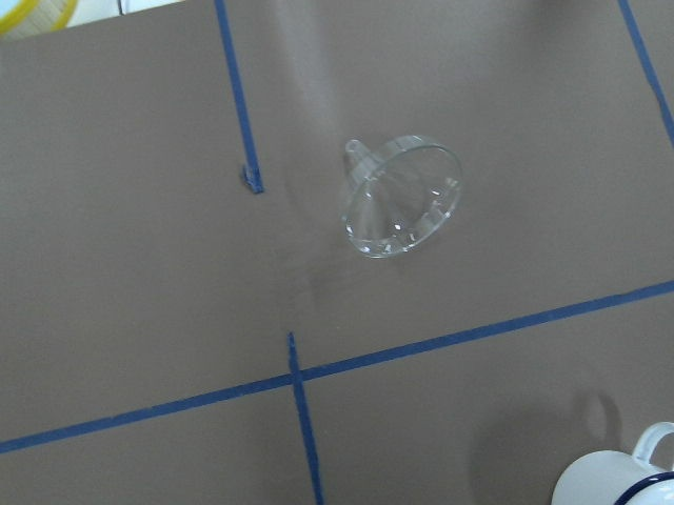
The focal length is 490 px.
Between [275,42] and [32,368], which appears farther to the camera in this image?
[275,42]

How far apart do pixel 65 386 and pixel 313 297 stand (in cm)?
23.8

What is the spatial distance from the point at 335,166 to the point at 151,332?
231 millimetres

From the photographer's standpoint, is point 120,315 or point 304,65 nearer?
point 120,315

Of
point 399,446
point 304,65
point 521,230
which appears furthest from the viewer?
point 304,65

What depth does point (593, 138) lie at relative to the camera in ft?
1.534

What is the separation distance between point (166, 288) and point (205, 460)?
0.516ft

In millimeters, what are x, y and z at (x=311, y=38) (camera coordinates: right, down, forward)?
(-26, -218, 492)

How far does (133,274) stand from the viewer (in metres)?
0.457

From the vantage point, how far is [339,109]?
0.479m

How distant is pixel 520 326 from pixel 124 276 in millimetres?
367

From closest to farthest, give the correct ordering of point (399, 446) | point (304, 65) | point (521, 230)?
point (399, 446)
point (521, 230)
point (304, 65)

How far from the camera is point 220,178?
471 mm

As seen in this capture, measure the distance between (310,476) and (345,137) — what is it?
0.312 m

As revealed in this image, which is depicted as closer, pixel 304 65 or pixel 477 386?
pixel 477 386

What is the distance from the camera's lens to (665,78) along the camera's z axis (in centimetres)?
47.5

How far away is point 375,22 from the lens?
19.40 inches

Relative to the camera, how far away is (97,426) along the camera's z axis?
1.430ft

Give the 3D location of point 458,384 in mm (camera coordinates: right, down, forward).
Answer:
(108, 116, 434)

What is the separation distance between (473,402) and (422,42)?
1.145 ft

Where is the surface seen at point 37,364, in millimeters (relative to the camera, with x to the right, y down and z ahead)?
(-274, 101, 446)

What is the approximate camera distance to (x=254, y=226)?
18.20 inches

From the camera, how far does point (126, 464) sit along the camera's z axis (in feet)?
1.411
